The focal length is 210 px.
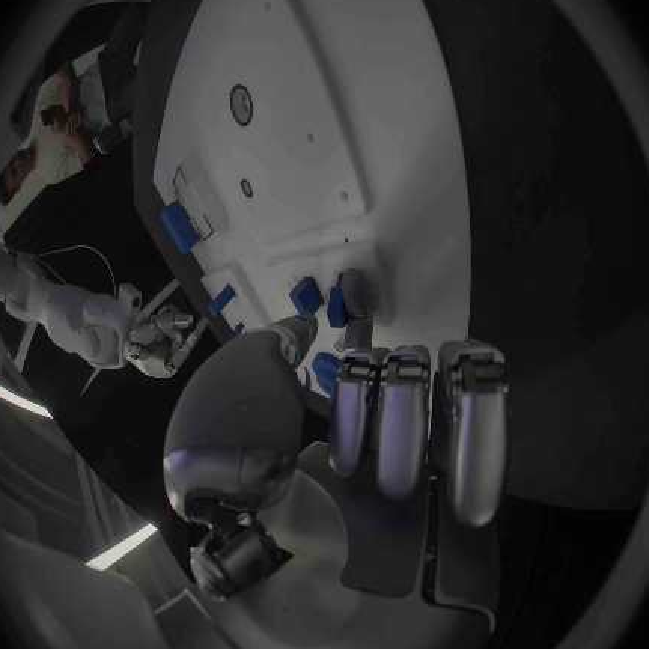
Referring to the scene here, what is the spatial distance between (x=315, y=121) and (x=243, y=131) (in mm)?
59

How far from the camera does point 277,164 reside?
0.369 ft

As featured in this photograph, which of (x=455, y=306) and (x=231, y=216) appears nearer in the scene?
(x=455, y=306)

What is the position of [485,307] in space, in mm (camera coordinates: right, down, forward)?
(96, -8, 100)

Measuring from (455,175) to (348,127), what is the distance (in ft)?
0.178

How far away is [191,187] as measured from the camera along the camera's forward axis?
0.537 ft

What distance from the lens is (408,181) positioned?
0.287ft

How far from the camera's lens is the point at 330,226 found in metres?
0.131

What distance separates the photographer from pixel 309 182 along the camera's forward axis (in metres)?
0.109

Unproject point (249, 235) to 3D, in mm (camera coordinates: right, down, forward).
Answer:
(-75, -71, 190)

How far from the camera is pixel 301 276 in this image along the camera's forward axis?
165 millimetres

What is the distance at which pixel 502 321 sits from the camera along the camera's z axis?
97mm

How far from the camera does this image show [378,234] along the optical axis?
11.4cm

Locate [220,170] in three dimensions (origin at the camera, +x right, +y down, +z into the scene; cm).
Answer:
(-8.8, -10.5, 14.4)

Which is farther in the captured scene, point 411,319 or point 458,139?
point 411,319

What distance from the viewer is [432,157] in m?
0.074

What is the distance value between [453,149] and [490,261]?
50 mm

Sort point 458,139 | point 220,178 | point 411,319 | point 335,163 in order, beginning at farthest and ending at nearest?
1. point 220,178
2. point 411,319
3. point 335,163
4. point 458,139

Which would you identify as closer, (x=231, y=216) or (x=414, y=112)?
(x=414, y=112)

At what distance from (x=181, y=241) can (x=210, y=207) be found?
10.8 cm

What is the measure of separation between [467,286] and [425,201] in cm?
4.5

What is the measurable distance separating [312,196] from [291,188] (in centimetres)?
1.7

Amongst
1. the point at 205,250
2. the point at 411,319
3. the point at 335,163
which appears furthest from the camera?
the point at 205,250
